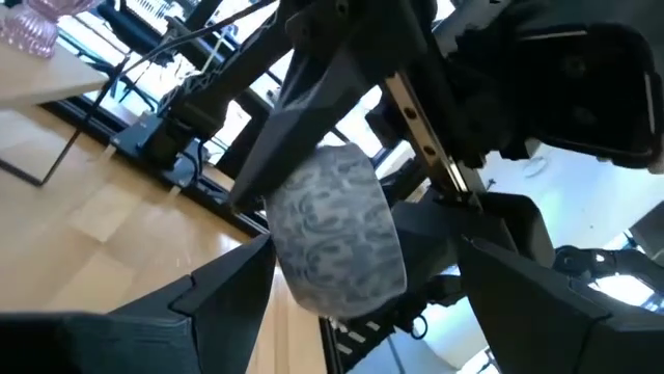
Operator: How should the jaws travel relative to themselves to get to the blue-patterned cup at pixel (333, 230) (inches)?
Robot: I'd say 0.4 inches left, 0.4 inches up and 0.3 inches back.
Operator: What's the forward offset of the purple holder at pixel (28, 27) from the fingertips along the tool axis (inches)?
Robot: About 8.0 inches along the axis.
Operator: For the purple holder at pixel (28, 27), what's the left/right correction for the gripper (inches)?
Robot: 10.3 inches left.
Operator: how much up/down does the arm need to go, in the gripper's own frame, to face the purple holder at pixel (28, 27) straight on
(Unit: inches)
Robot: 3.4 inches up relative to the gripper axis.
